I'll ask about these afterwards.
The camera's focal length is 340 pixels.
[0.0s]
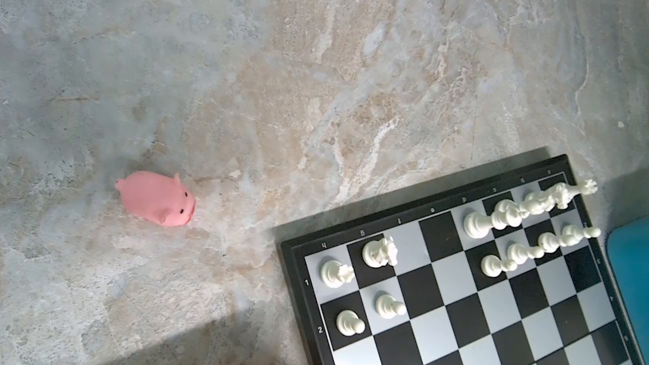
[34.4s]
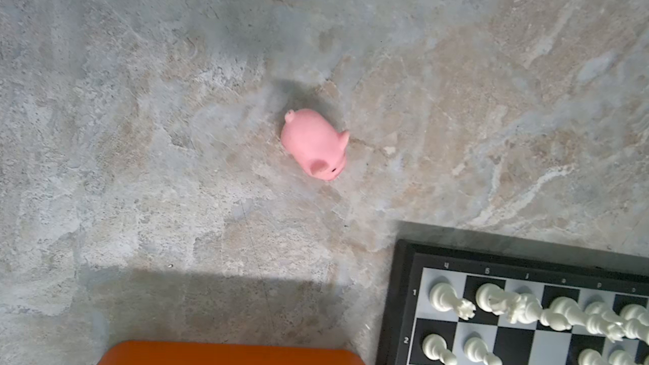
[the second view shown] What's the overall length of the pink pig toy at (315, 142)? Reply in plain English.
The object referred to as the pink pig toy at (315, 142) is roughly 44 millimeters long.
